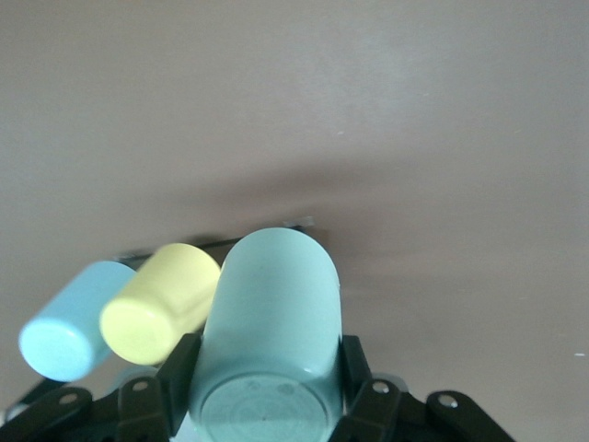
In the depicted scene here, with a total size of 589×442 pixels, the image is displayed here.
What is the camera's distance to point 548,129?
346 millimetres

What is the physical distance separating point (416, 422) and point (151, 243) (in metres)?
0.371

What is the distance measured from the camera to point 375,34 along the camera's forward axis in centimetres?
33.6

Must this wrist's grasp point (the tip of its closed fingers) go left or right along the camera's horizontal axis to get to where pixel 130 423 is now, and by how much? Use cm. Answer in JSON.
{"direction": "left", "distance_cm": 3.3}

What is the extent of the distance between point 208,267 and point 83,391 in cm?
20.5

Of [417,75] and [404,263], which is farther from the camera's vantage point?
[404,263]

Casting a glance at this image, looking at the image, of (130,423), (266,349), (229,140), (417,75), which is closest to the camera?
(130,423)

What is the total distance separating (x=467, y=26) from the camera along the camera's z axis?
1.075ft

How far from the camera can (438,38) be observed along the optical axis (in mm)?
332

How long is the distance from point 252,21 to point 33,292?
0.415 meters

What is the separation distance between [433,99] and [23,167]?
45.1 cm

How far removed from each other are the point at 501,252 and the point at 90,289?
1.316 feet

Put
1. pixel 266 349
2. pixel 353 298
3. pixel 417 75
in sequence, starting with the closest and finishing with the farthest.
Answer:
pixel 266 349, pixel 417 75, pixel 353 298

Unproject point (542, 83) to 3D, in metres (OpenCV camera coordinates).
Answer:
(0.234, -0.132, 0.335)

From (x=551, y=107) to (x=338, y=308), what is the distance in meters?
0.321

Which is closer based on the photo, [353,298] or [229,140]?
[229,140]

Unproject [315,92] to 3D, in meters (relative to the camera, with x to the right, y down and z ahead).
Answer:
(0.018, -0.129, 0.354)

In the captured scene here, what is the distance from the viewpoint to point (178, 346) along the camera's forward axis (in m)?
0.143

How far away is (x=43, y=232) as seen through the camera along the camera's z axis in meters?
0.419

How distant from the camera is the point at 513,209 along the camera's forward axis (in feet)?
1.212

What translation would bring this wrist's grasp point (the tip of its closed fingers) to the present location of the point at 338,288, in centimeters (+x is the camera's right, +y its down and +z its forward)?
(3.3, -2.5, 2.5)

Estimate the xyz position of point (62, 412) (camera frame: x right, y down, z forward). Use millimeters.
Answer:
(-66, 53, 99)

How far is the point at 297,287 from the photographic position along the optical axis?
159 mm

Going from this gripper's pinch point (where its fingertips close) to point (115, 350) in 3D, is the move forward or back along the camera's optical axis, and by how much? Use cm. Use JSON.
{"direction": "forward", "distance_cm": 9.6}

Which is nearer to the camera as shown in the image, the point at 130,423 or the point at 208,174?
the point at 130,423

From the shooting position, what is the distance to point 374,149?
36.5cm

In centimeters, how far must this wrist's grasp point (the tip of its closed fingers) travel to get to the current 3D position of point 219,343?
3.6
